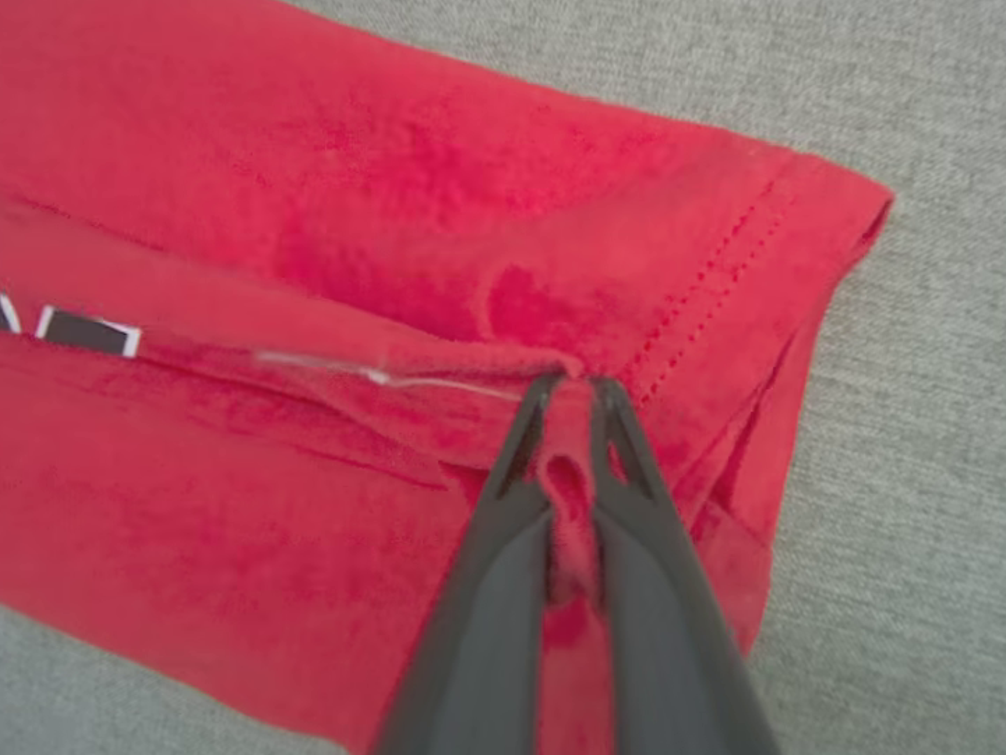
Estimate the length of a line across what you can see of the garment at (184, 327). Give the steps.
Actual size ≈ 15.2 cm
Edge pixels: (94, 642), (279, 2)
Size in pixels = √((279 − 94)² + (642 − 2)²) = 666 px
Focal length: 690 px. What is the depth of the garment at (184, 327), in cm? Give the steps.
Distance from the camera = focal length × actual size ÷ size in pixels = 690 × 15.2 ÷ 666 = 15.7 cm
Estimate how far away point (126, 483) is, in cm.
15.0
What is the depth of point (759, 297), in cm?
11.9
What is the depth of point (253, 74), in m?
0.15
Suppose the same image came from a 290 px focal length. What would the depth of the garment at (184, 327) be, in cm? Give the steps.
Distance from the camera = focal length × actual size ÷ size in pixels = 290 × 15.2 ÷ 666 = 6.6 cm
